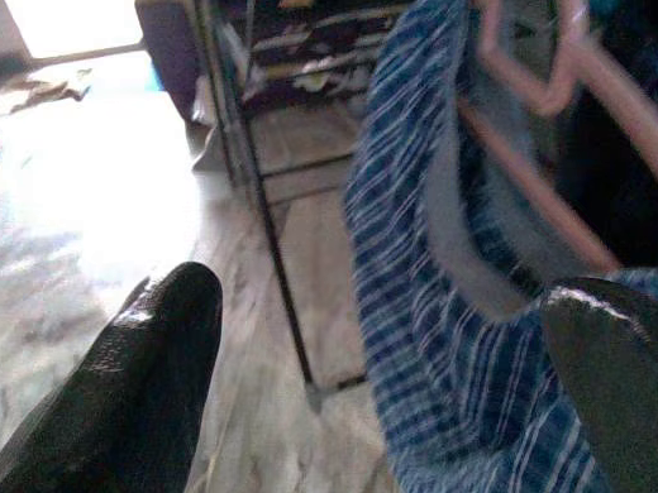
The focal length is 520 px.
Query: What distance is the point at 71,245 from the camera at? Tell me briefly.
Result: About 136 centimetres.
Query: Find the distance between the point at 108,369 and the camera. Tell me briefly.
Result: Maybe 6 centimetres.
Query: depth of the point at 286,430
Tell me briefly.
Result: The camera is 91 centimetres from the point at 286,430.
